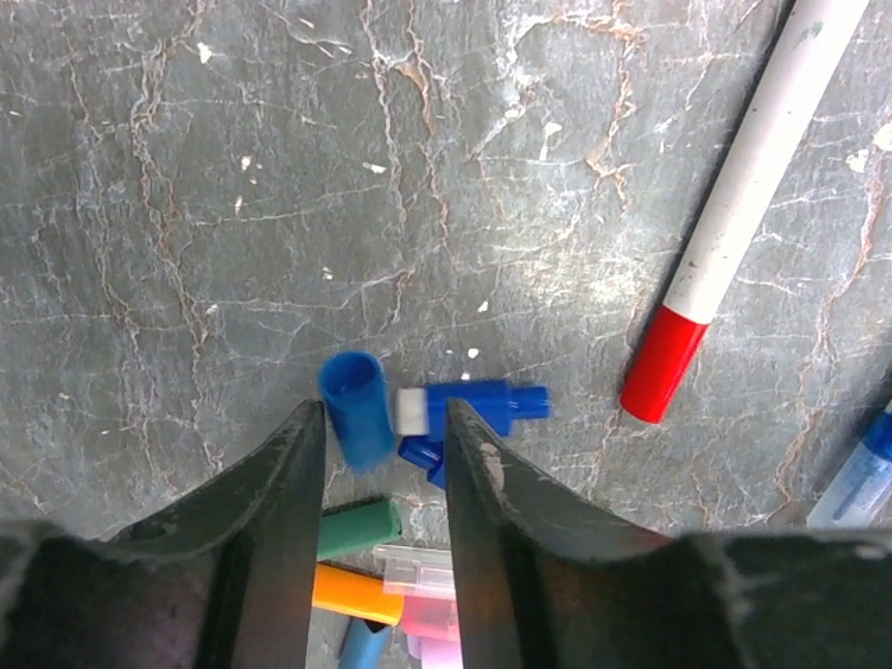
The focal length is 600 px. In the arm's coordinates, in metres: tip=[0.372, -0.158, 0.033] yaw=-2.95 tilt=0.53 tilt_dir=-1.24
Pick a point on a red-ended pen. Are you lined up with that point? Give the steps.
Red-ended pen: at (744, 166)
Going straight down, the gripper lands at: (390, 375)
Gap right in the image ~ 0.083 m
Gap up in the image ~ 0.057 m
Image right, in the arm's axes = (cos(yaw), sin(yaw)) = (cos(-2.95), sin(-2.95)) = (-0.982, -0.190)
Image up, in the arm's axes = (-sin(yaw), cos(yaw)) = (0.190, -0.982)
Move = gap right * image right + gap up * image up = 0.083 * (-0.982, -0.190) + 0.057 * (0.190, -0.982) = (-0.071, -0.072) m
Target = tip + move = (0.372, -0.158) + (-0.071, -0.072) = (0.301, -0.230) m
Distance to move = sqrt((-0.071)**2 + (-0.072)**2) = 0.101 m
Lined up (within 0.02 m)? 0.101 >= 0.02, so no
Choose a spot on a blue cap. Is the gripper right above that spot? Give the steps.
Blue cap: at (350, 379)
Going straight down, the gripper lands at: (390, 375)
Gap right in the image ~ -0.009 m
Gap up in the image ~ 0.005 m
Image right, in the arm's axes = (cos(yaw), sin(yaw)) = (cos(-2.95), sin(-2.95)) = (-0.982, -0.190)
Image up, in the arm's axes = (-sin(yaw), cos(yaw)) = (0.190, -0.982)
Move = gap right * image right + gap up * image up = -0.009 * (-0.982, -0.190) + 0.005 * (0.190, -0.982) = (0.010, -0.003) m
Target = tip + move = (0.372, -0.158) + (0.010, -0.003) = (0.382, -0.161) m
Distance to move = sqrt(0.010**2 + (-0.003)**2) = 0.010 m
Lined up (within 0.02 m)? 0.010 < 0.02, so yes
